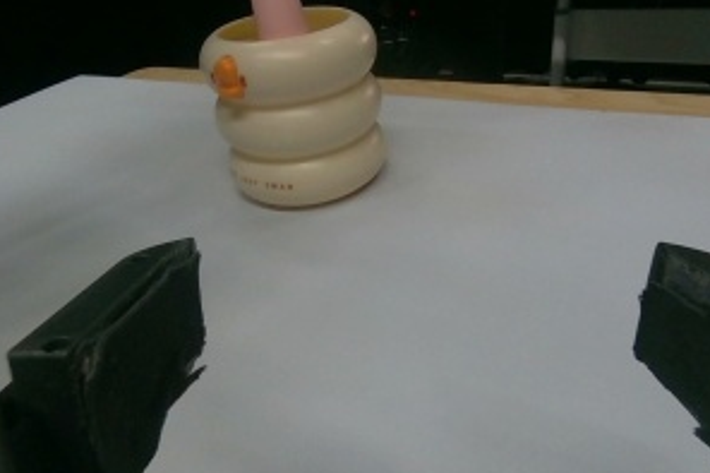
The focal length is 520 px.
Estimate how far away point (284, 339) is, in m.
0.229
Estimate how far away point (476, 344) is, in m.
0.214
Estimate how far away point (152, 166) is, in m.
0.394
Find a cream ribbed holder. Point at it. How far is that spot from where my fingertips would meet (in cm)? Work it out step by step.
Where the fingertips would meet: at (407, 270), depth: about 11.2 cm
Cream ribbed holder: at (298, 106), depth: about 28.2 cm
Forward = object depth - fingertip depth = 28.2 - 11.2 = 17.0 cm
Right of the fingertips: about -4.5 cm
Down from the fingertips: about -7.8 cm
Straight-line distance = sqrt(forward^2 + right^2 + down^2) = sqrt(17.0^2 + (-4.5)^2 + (-7.8)^2) = 19.2 cm
